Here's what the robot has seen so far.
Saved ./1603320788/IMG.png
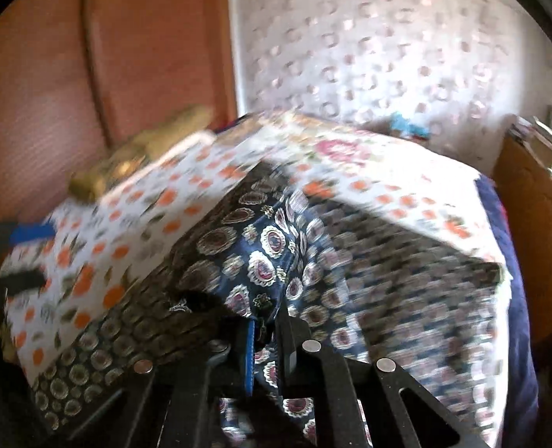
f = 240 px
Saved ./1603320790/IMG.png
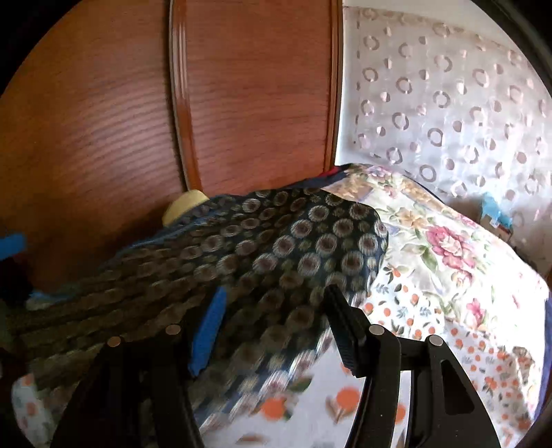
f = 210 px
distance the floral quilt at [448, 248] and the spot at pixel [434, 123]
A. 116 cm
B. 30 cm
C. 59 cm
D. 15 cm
A. 116 cm
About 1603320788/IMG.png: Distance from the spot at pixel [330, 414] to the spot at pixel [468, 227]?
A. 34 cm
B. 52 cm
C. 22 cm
A. 34 cm
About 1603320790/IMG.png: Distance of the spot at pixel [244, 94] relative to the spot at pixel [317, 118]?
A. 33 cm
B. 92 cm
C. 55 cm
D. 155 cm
C. 55 cm
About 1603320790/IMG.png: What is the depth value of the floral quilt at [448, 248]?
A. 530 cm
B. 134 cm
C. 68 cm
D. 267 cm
C. 68 cm
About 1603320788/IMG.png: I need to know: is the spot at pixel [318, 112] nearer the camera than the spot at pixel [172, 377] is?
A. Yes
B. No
B. No
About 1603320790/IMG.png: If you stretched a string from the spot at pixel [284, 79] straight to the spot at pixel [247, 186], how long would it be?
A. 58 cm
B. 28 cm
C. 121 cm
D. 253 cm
A. 58 cm
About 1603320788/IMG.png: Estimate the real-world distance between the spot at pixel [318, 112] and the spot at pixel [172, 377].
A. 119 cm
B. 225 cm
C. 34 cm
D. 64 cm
B. 225 cm
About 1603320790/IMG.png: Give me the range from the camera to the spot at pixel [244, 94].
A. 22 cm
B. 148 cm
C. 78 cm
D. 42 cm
C. 78 cm
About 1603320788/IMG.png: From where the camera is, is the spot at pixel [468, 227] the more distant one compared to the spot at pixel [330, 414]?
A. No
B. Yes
B. Yes
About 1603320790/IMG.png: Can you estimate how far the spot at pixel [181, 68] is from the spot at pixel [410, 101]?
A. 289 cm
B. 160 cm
B. 160 cm
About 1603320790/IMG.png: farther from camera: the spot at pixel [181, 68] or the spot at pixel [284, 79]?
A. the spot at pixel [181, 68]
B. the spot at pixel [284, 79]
B. the spot at pixel [284, 79]
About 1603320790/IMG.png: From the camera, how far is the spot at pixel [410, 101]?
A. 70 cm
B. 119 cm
B. 119 cm
